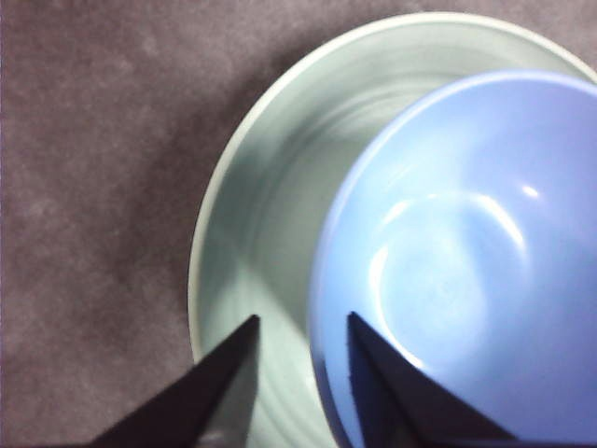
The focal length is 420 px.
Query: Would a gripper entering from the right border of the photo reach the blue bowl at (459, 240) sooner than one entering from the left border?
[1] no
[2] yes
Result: [2]
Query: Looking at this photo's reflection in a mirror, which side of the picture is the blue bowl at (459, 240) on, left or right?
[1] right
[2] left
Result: [2]
